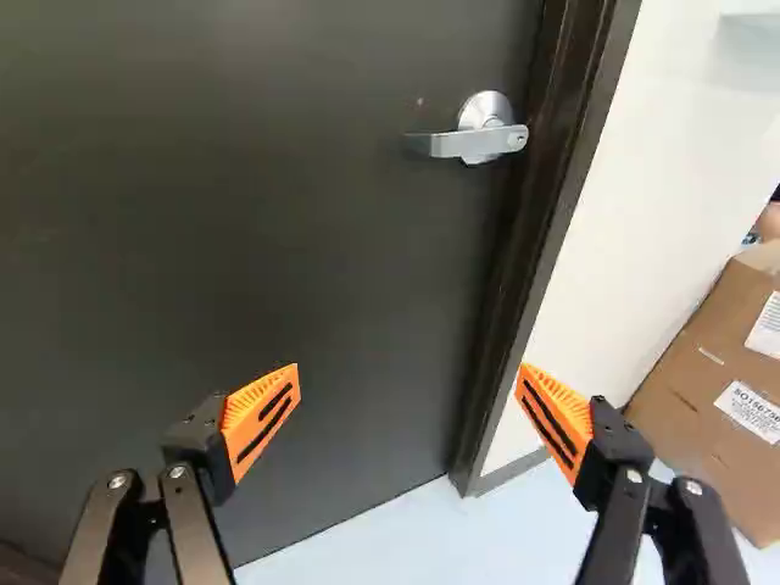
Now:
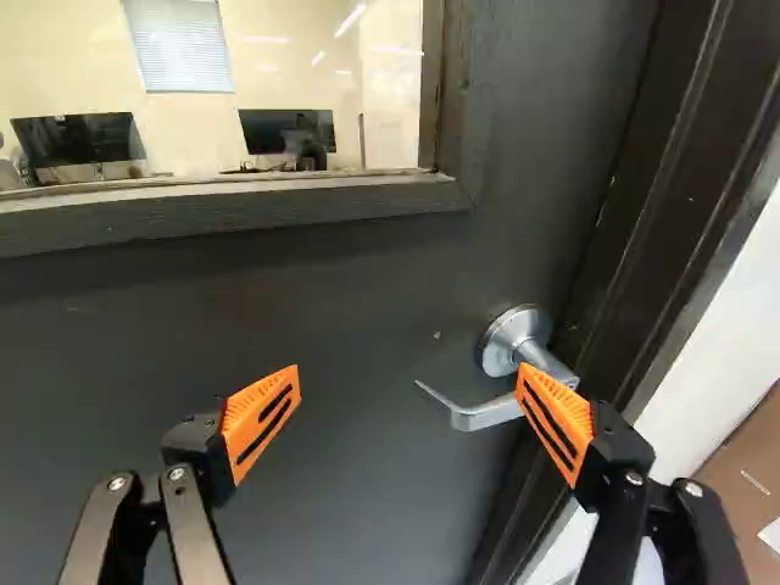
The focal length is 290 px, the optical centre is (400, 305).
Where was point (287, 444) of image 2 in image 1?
[305, 185]
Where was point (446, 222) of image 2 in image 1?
out of view
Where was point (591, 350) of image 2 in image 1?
[543, 136]
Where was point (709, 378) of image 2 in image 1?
[649, 196]
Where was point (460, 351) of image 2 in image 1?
[438, 128]
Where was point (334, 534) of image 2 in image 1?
[340, 313]
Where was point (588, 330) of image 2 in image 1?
[540, 117]
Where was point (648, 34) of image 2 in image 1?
out of view
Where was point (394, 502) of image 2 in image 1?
[388, 294]
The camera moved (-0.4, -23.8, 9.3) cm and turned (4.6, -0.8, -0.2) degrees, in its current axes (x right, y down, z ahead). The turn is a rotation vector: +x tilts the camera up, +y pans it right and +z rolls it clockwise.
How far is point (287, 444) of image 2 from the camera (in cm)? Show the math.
In image 1: (305, 185)
Lens distortion: small
With the camera's turn undone = (305, 185) rotated by (-4.6, 0.8, 0.2) degrees = (313, 212)
Disparity in y = 212 - 444 = -232 px
Pixels from centre = 212 - 305 = -93 px
Depth = (focal length · move down - pixels from centre · move ahead) / disparity = (290 · (-23.8) - (-93) · 9.3) / (-232) = (-6902 - (-864.9)) / (-232) = -6037.1 / (-232) = 26.0 cm
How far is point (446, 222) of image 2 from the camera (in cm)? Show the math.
In image 1: out of view, so can't triangulate
Depth ≈ 21.5 cm
